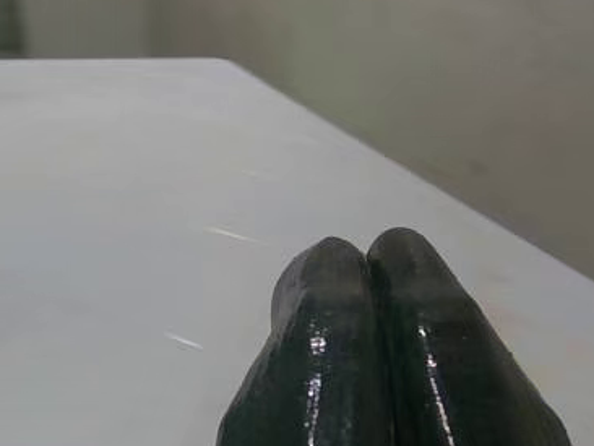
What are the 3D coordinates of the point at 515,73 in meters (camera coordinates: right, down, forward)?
(0.255, -0.175, 0.772)

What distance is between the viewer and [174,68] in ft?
2.793

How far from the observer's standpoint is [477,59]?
2.616ft

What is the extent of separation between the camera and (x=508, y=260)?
16.62 inches

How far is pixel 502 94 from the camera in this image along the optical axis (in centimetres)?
78.3

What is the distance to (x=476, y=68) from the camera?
0.800 metres

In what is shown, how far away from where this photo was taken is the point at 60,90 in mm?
831

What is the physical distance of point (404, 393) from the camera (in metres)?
0.066

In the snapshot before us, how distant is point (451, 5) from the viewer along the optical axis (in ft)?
2.680

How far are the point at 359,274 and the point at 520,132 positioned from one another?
2.439 ft

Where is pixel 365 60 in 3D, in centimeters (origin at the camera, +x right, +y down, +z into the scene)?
(9.9, -23.5, 95.8)

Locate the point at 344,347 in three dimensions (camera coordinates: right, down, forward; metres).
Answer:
(0.005, 0.013, 0.068)

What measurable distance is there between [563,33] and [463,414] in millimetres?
781

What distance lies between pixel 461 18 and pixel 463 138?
0.480 ft

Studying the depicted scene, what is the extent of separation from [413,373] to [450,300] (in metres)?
0.012

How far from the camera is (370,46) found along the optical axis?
3.111 ft

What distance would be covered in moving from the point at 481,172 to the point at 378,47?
0.249 meters
